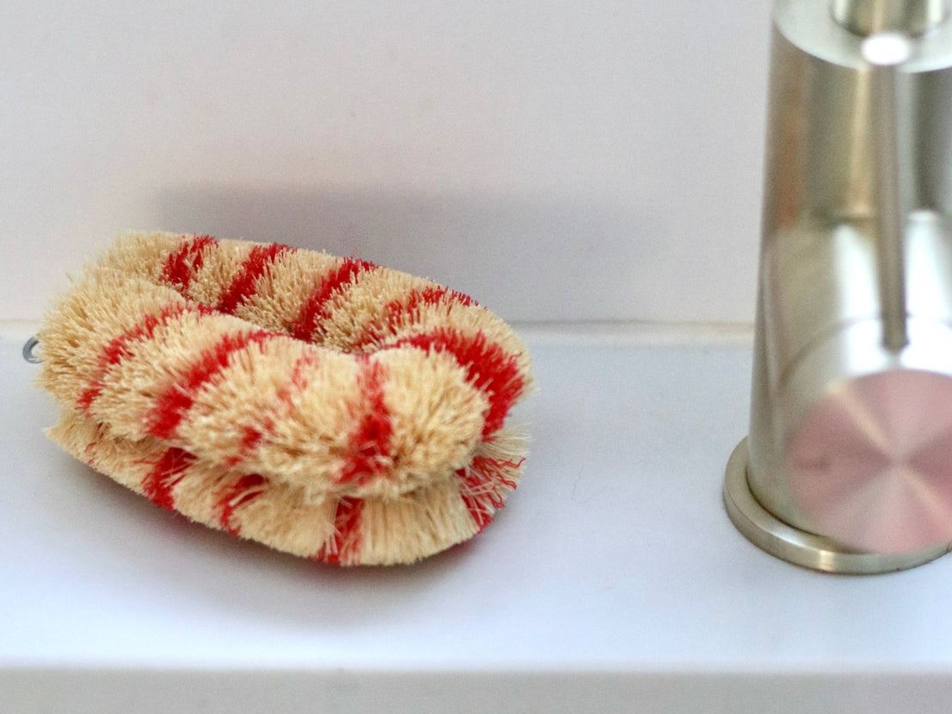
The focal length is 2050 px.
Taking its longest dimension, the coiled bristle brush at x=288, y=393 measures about 10.3 cm.
